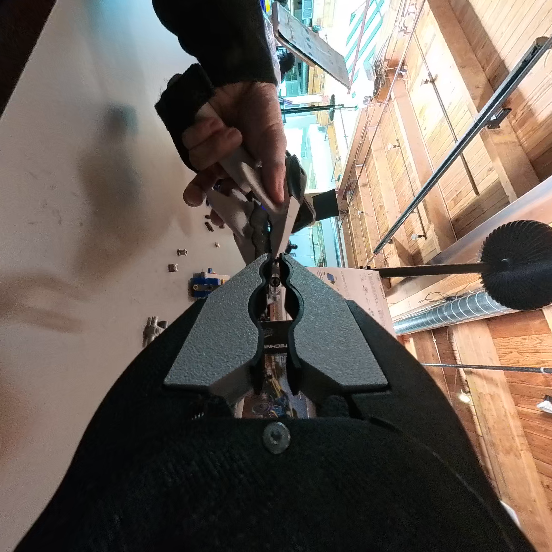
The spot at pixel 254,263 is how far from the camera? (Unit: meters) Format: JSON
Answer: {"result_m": 0.118}
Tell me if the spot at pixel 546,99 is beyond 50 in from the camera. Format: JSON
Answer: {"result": true}
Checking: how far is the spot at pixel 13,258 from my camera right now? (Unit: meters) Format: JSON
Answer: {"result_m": 0.099}
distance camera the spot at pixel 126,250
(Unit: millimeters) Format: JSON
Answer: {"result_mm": 170}
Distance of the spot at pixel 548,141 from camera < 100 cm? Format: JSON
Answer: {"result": false}
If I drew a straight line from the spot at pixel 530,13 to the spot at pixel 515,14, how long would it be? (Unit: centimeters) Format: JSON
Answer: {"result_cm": 20.4}
